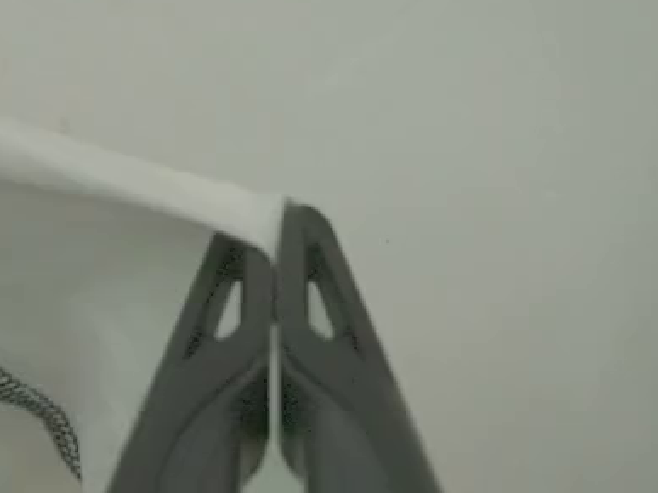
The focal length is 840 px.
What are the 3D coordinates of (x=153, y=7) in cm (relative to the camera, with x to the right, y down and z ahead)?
(-5.0, -6.7, 22.9)

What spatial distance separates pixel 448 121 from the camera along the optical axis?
233 millimetres

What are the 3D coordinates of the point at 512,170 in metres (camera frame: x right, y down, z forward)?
(0.051, -0.021, 0.238)

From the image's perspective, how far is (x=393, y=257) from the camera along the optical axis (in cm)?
26.0

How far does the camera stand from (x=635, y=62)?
0.727 feet

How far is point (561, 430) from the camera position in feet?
0.938

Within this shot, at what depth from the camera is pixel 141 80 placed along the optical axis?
0.794ft

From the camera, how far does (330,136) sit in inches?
9.49

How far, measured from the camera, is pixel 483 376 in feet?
0.917

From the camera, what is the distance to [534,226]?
24.7 cm

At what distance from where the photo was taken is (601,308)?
0.258 meters
